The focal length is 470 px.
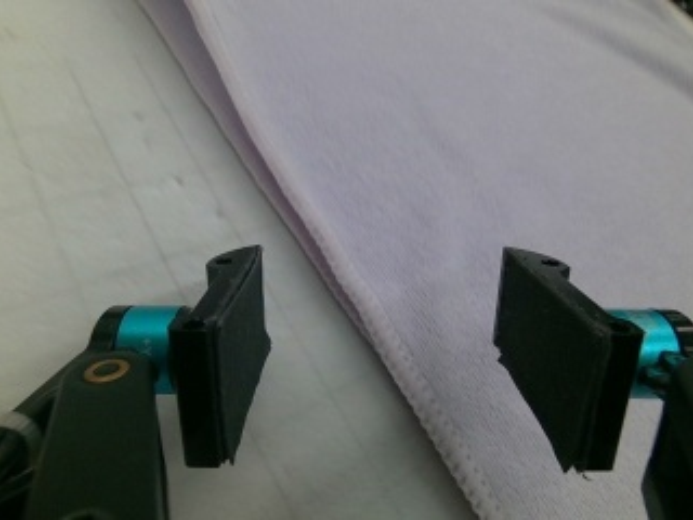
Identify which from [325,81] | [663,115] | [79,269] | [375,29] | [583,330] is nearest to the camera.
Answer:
[583,330]

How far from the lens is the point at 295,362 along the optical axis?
0.365 ft

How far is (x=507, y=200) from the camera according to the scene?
0.175 meters

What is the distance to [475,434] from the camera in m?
0.102

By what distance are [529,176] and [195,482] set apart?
0.162 metres

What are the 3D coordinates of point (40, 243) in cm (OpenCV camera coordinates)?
(-6.9, -0.4, 10.4)

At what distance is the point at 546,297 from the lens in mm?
83

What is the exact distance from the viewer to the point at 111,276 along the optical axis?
0.349ft

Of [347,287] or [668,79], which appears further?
[668,79]

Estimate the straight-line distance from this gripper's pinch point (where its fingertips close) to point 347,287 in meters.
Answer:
0.014

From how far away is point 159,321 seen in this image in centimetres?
7.2

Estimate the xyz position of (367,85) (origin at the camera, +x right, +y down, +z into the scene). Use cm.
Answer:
(0.8, -6.7, 18.1)

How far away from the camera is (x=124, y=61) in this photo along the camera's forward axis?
0.143 metres

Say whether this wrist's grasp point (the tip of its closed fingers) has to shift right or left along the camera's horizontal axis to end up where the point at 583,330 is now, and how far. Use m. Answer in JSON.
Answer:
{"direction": "right", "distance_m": 0.029}

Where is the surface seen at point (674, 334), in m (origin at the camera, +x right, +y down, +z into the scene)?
(0.053, 0.012, 0.077)

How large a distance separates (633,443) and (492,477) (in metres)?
0.049

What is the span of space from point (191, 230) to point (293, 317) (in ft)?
0.113

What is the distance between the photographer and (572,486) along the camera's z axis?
4.00 inches

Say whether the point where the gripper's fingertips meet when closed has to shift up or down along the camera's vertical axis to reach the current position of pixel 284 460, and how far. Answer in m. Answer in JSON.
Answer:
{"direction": "down", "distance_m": 0.035}

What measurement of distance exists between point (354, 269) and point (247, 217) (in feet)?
0.106

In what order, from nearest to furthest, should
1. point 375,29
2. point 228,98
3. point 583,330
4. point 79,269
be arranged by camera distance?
point 583,330 → point 79,269 → point 228,98 → point 375,29

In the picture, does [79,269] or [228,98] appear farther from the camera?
[228,98]

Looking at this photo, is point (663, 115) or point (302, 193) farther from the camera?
point (663, 115)

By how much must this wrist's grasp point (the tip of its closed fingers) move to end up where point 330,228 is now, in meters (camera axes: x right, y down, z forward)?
(-0.012, -0.016, 0.021)

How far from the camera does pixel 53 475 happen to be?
4.7 centimetres

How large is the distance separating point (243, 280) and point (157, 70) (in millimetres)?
102
